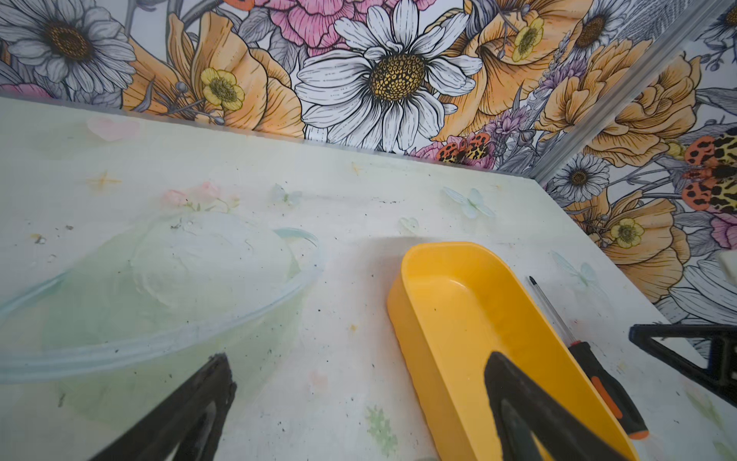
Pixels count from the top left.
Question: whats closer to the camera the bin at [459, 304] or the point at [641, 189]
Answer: the bin at [459, 304]

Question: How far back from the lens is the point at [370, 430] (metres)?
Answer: 0.215 m

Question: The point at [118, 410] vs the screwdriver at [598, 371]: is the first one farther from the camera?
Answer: no

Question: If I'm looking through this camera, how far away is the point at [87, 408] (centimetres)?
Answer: 16.9 cm

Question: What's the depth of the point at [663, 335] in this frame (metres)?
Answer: 0.263 m

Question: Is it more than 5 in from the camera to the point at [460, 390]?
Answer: yes

